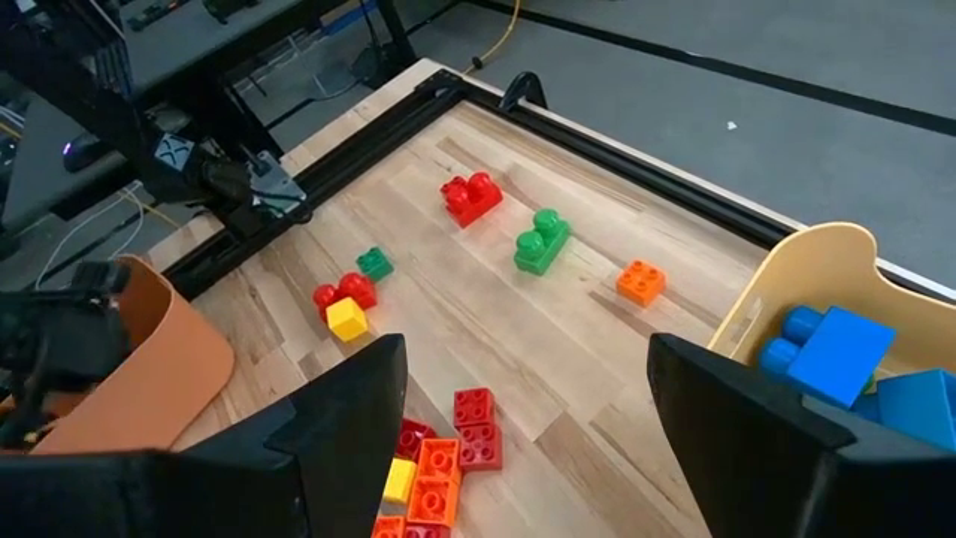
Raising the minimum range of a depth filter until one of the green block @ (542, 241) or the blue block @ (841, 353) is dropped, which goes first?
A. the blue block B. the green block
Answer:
A
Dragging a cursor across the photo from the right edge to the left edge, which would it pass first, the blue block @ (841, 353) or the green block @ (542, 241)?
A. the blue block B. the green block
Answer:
A
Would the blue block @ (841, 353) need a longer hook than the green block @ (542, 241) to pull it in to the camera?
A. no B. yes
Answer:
A
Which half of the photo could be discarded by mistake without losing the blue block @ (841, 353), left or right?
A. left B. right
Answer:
A
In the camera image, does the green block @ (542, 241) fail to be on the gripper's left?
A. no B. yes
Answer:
B
